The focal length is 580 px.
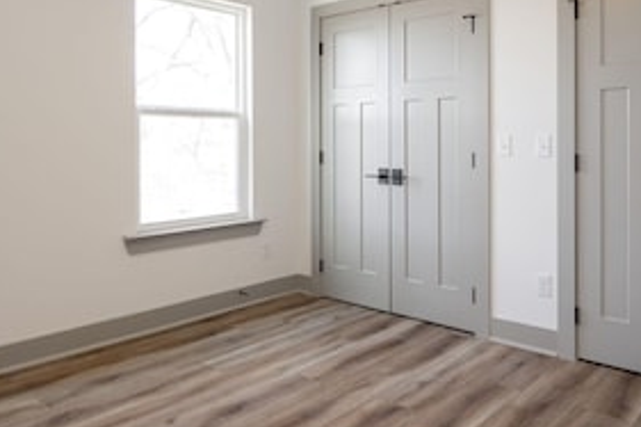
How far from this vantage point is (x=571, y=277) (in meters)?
3.38

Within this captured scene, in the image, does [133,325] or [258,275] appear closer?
[133,325]

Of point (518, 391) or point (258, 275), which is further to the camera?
point (258, 275)

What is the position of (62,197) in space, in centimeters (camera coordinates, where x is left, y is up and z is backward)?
(151, 12, -339)

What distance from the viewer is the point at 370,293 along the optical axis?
174 inches

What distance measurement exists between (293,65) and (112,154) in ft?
5.73

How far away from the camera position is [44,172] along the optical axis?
10.8 ft

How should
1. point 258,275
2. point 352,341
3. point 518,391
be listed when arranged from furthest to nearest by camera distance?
point 258,275 > point 352,341 > point 518,391

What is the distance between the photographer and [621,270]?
3.22m

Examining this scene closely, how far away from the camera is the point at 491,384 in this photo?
10.3 ft

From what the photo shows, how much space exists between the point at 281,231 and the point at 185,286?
96cm

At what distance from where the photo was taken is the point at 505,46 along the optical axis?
350 centimetres

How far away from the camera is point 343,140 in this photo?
4.46 m

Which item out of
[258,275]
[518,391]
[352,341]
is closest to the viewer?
[518,391]

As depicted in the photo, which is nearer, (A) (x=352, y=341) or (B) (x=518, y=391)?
(B) (x=518, y=391)

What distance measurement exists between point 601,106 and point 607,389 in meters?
1.49

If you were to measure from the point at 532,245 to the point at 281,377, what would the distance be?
1675mm

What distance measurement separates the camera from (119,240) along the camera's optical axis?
12.1ft

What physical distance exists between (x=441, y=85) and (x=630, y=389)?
2.05m

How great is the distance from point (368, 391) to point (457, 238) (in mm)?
1299

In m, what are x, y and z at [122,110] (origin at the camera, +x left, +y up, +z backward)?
(1.26, 0.67, -3.60)

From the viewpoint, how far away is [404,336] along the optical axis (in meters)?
3.86

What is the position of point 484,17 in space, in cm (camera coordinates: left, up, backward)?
(-105, 127, -354)
